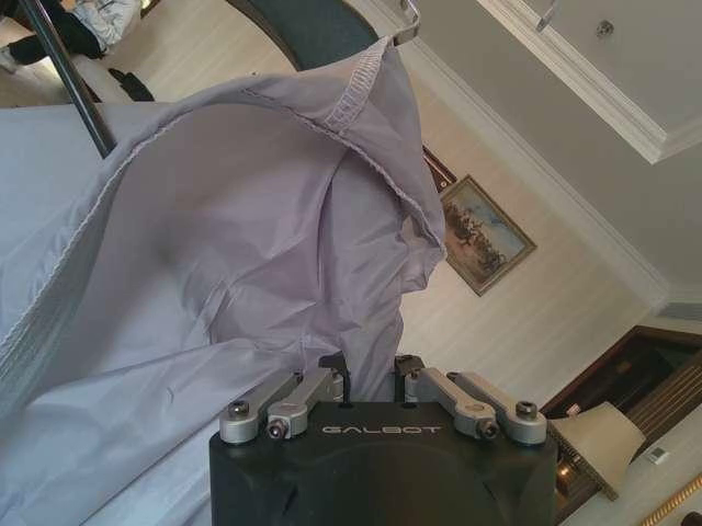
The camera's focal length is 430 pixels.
Judging by depth only, is the surface at (625, 472) nearer to the viewer than the surface at (551, 42)? True or false? -> True
Give me the depth of the surface at (556, 320). Tell me briefly. -> Approximately 3.45 metres.
How far away does the surface at (663, 431) sit from the point where this was shot? Tell me briefly. -> 2.23 metres from the camera.
The surface at (522, 230) — depth? Tell me briefly. -> Looks like 3.51 metres.
Report the depth value at the surface at (638, 254). Tell me briefly. -> 3.38 metres, roughly.
